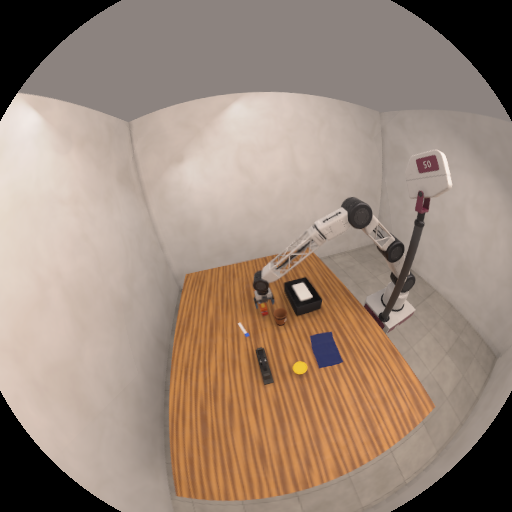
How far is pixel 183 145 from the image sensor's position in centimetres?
165.5

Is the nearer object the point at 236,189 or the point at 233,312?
the point at 233,312

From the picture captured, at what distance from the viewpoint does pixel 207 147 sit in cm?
173.6

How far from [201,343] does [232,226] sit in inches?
64.74

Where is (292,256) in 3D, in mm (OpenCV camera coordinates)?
(185, 3, 873)

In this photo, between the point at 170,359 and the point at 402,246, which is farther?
the point at 170,359

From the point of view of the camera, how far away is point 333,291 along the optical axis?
119.1cm

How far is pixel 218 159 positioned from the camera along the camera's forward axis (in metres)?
1.839

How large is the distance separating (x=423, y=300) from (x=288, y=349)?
7.543 ft

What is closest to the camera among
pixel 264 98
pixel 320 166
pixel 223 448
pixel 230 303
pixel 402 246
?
pixel 223 448

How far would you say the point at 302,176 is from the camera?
2140mm

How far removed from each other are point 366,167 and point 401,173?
2.104 ft

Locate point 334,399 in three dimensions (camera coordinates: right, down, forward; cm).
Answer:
(36.9, 67.4, 56.3)

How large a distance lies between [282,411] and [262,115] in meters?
2.657

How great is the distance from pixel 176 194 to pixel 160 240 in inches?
27.06

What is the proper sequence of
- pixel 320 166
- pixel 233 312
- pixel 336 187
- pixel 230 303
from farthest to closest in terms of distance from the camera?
pixel 336 187 → pixel 320 166 → pixel 230 303 → pixel 233 312

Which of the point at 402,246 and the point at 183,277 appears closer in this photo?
the point at 402,246

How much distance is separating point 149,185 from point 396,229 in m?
3.924

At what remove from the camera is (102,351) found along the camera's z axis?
0.707 m

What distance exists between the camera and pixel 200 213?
212.3 cm

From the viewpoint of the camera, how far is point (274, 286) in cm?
134.2

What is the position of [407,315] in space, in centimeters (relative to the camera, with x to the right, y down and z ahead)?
(109.7, 43.1, 87.2)

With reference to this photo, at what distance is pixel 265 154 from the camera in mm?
1914
